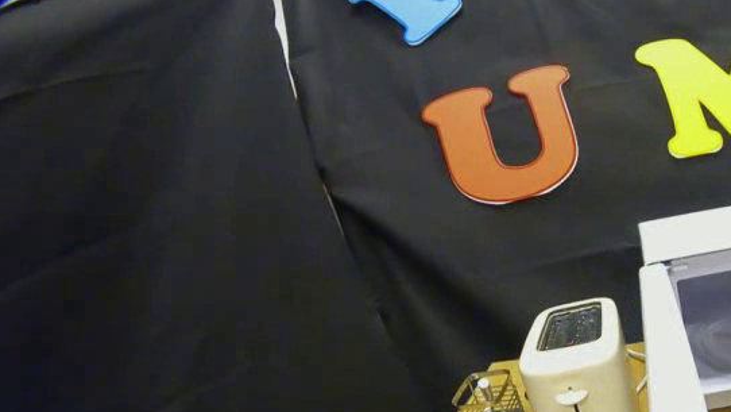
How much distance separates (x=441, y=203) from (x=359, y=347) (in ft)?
1.21

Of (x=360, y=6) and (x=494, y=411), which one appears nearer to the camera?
(x=494, y=411)

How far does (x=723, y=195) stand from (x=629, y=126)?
0.24 m

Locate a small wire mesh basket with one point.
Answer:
(490, 411)

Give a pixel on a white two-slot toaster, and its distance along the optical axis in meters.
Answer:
[577, 380], 0.367 meters

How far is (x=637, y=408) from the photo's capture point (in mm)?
365

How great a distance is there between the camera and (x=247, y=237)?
80.0 centimetres

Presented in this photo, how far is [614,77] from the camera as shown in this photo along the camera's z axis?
2.361 ft

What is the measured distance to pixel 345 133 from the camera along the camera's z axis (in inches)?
37.00

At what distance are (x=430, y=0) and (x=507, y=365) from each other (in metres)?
0.91

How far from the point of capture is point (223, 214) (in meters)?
0.79

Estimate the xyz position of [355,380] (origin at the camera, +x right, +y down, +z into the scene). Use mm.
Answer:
(-38, 388, 813)

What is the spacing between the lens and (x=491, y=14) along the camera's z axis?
2.739 ft

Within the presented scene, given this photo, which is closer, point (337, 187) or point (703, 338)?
point (703, 338)

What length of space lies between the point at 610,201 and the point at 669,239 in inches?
12.02

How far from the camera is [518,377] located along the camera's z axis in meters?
0.63

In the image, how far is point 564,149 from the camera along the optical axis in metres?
0.76

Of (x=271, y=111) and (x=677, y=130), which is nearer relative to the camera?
(x=677, y=130)

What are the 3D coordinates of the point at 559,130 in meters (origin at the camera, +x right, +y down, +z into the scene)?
(0.354, -0.180, 0.768)
